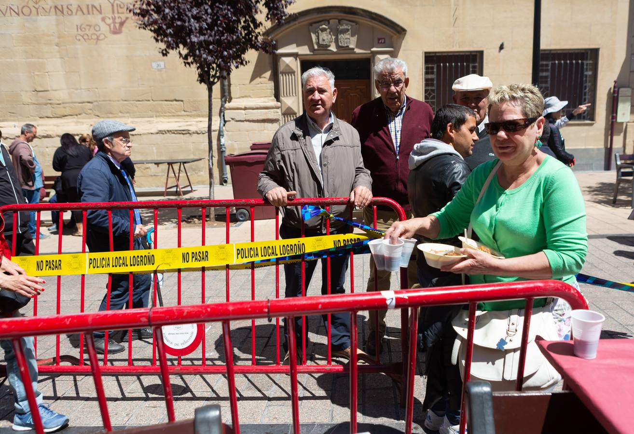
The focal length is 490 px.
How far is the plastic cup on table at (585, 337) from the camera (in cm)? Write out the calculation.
Edge pixels: (587, 309), (587, 359)
True size ≈ 17.0 cm
Apparent size = 359 − 309 = 50 px
Depth = focal length × true size / apparent size = 490 × 17.0 / 50 = 166.6 cm
